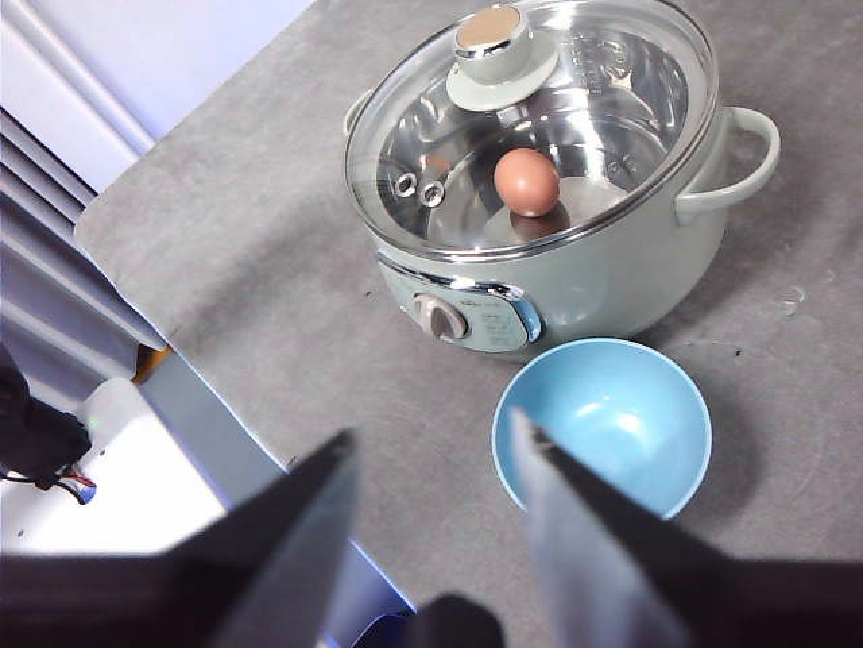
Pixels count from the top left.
**Question:** With the lid as the fixed target, is the bowl located at (610, 398) moved down or up in the image?
A. up
B. down
**Answer:** A

**Question:** Quick question: if the gripper goes left, does it move away from the bowl located at (610, 398)?
A. No
B. Yes
**Answer:** B

**Question:** Would the lid need to be nudged right or left to be horizontally centred in the image?
A. left
B. right
**Answer:** A

